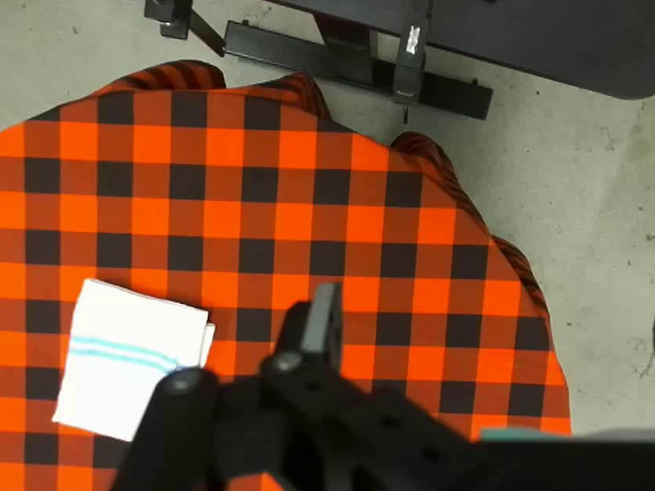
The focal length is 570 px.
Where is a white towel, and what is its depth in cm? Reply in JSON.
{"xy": [140, 334], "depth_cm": 65.6}
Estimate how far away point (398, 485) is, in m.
0.083
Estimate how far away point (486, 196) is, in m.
1.379
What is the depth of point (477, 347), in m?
0.660
